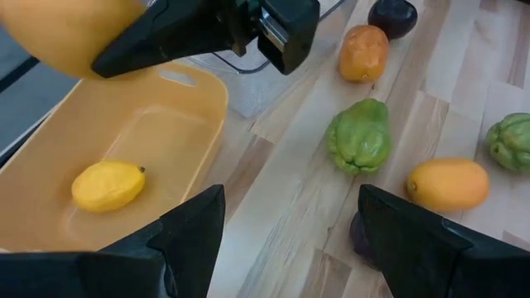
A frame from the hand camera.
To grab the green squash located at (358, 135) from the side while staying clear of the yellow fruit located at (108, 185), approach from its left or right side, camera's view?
right
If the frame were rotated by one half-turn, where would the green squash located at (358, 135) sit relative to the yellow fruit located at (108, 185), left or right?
left
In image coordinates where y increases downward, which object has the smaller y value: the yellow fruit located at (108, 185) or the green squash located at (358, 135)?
the green squash
